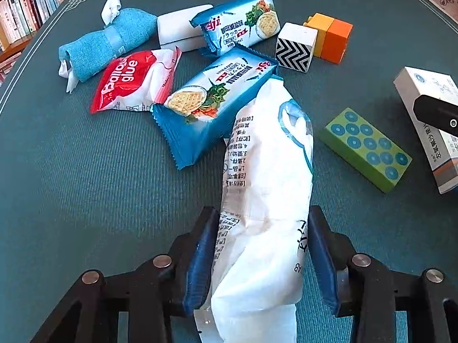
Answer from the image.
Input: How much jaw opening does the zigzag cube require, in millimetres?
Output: 31 mm
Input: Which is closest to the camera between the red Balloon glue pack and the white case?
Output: the red Balloon glue pack
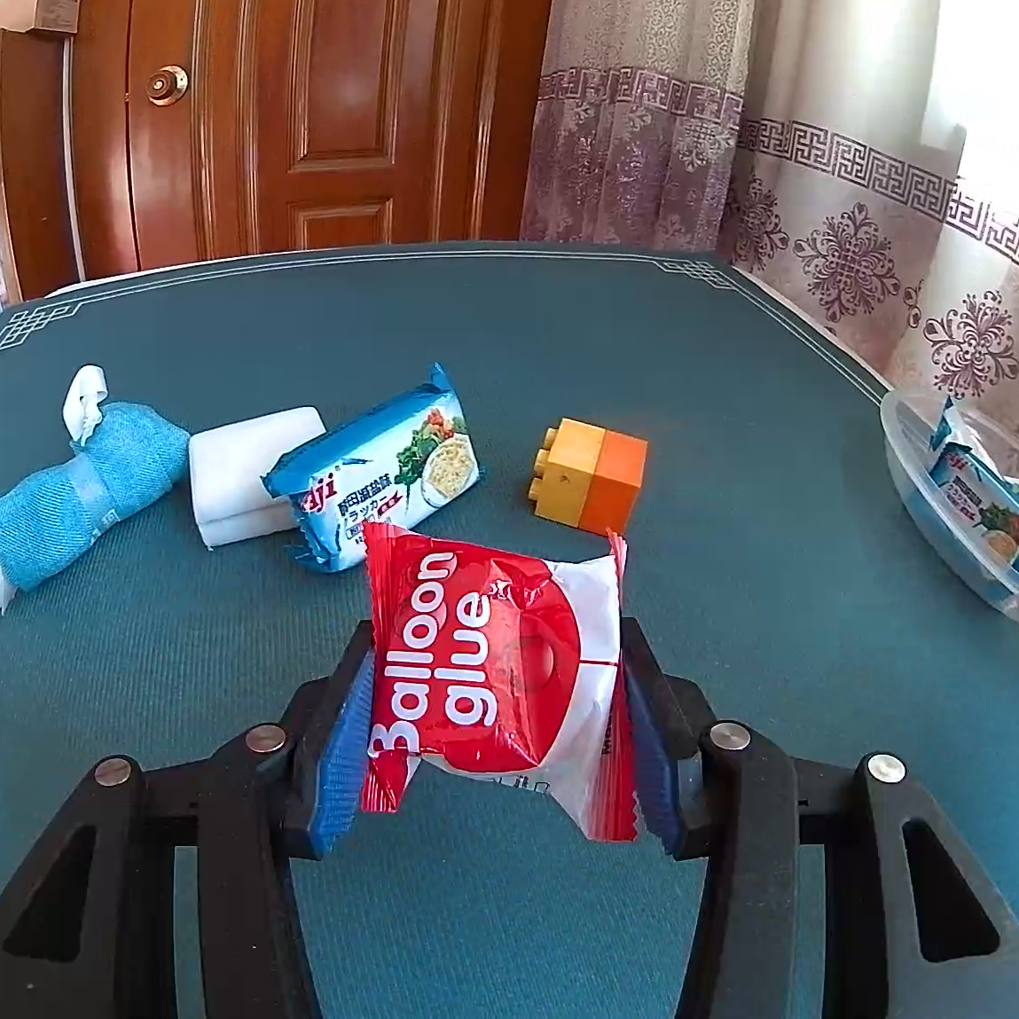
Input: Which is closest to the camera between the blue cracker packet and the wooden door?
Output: the blue cracker packet
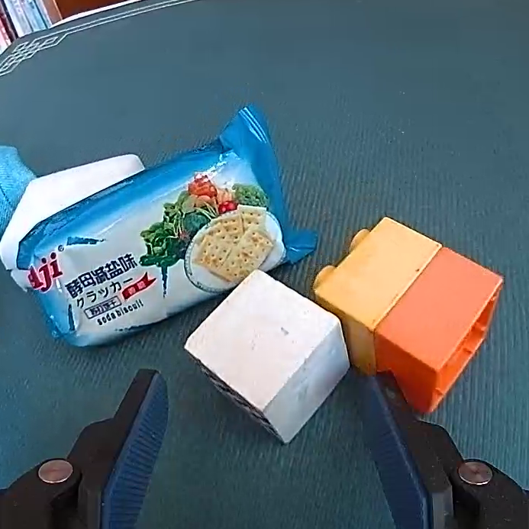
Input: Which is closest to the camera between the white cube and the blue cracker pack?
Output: the white cube
